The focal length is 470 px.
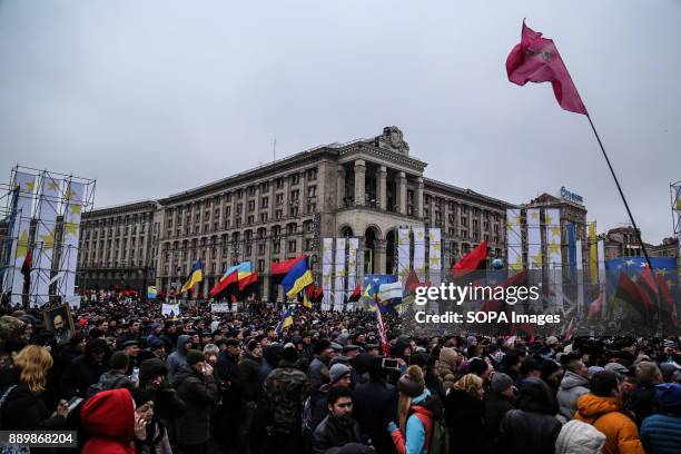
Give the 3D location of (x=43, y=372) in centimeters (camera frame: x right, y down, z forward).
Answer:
(-281, 138, 448)

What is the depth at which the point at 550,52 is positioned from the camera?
11914mm

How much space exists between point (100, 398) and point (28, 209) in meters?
29.3

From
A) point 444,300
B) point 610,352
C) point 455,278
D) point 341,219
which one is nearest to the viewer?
point 610,352

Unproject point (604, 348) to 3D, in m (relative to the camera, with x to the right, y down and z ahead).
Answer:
(5.52, 2.54, 9.85)

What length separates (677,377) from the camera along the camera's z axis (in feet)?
21.3

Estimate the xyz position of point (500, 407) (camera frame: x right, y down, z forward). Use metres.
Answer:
(1.70, 1.92, 5.02)

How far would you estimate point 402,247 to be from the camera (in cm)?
4391

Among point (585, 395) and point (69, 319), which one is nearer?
point (585, 395)

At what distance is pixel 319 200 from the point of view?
61.8 metres

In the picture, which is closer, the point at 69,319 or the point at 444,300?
the point at 69,319

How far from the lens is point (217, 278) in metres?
77.1

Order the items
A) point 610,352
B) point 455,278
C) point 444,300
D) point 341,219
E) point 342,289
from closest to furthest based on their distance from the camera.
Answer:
point 610,352
point 444,300
point 455,278
point 342,289
point 341,219

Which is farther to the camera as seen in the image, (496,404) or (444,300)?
(444,300)

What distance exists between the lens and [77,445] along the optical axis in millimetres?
3752

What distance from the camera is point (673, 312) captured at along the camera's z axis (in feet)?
47.4

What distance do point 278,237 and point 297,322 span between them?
142 ft

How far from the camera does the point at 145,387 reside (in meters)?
5.18

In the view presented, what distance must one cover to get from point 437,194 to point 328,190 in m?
23.9

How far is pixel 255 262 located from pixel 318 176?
17638 millimetres

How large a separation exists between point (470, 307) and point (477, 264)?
3523 mm

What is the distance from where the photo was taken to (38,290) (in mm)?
27625

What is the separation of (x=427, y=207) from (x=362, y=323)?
51910 millimetres
